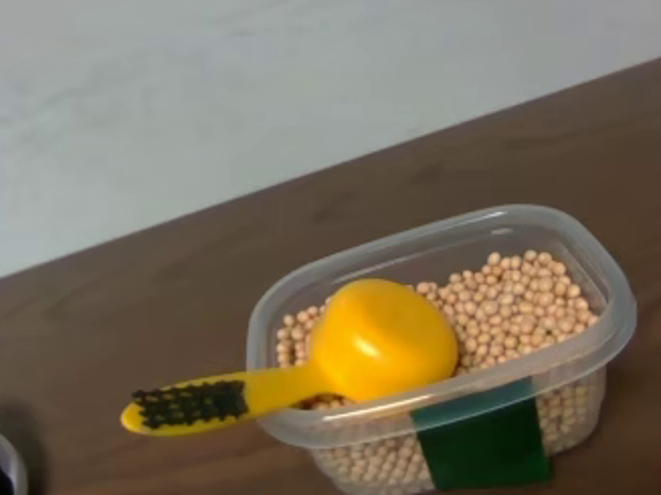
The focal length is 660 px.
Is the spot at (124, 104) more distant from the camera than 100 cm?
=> no
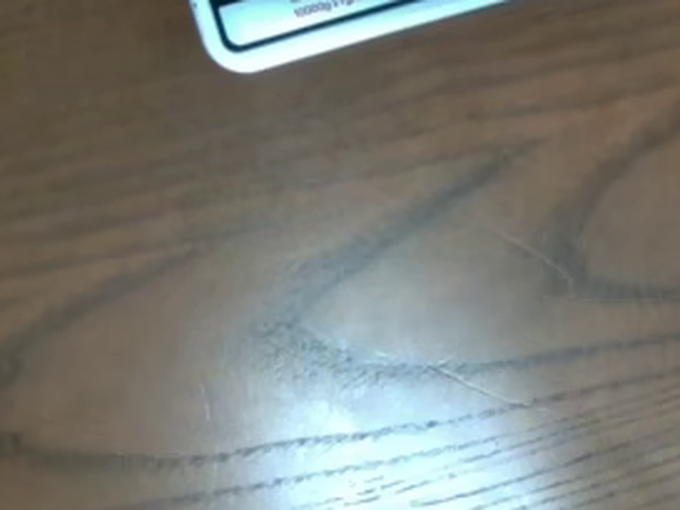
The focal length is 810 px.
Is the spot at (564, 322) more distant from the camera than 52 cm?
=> no
